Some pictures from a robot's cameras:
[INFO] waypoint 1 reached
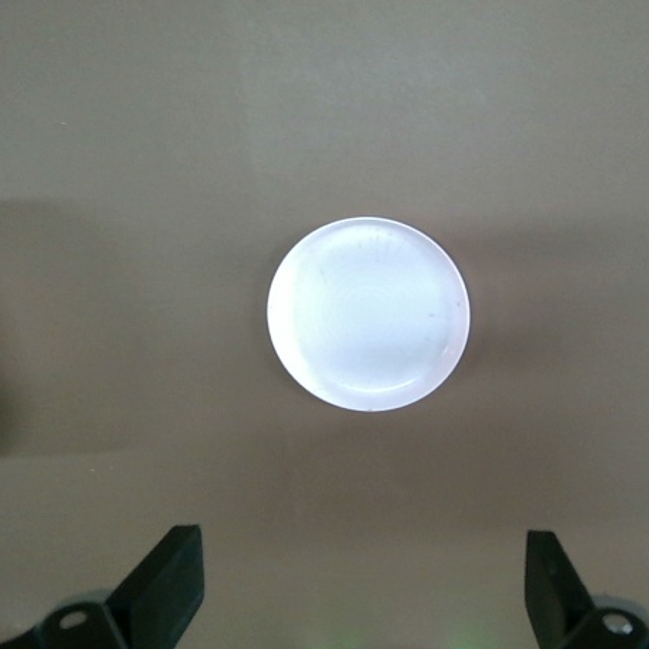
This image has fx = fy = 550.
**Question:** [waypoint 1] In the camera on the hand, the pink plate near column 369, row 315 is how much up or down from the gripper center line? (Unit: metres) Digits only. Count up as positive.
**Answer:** +0.042

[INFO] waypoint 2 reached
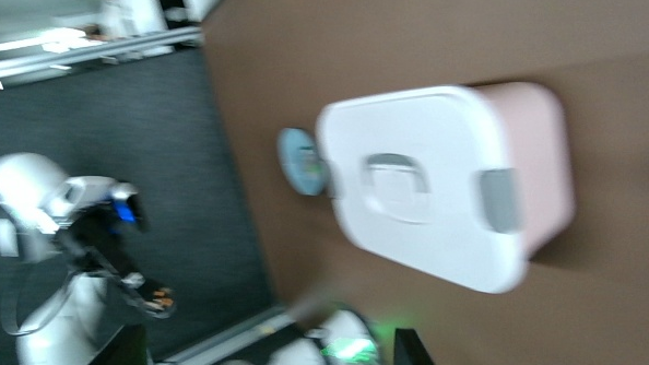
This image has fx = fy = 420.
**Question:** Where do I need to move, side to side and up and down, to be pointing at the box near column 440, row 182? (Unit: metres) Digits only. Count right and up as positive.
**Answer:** [+0.171, +0.025]

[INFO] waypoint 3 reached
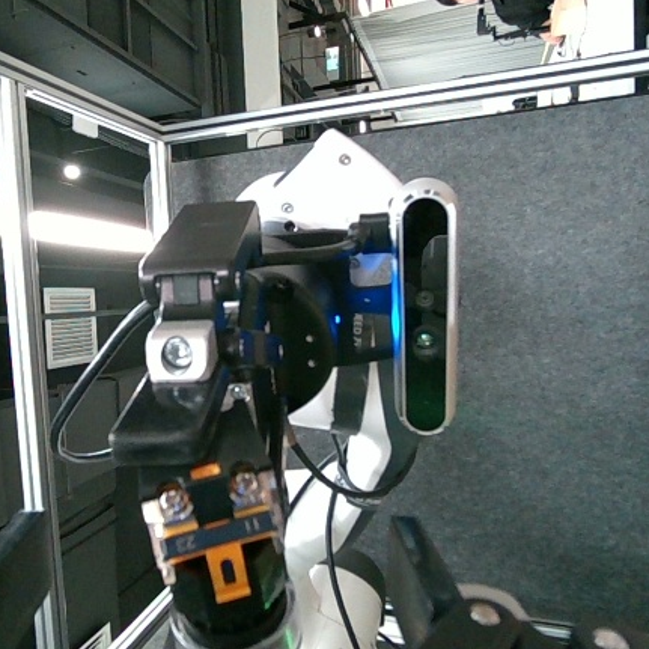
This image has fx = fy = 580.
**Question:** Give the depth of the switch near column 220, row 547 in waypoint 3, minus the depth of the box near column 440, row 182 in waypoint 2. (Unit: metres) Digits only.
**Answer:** -0.339

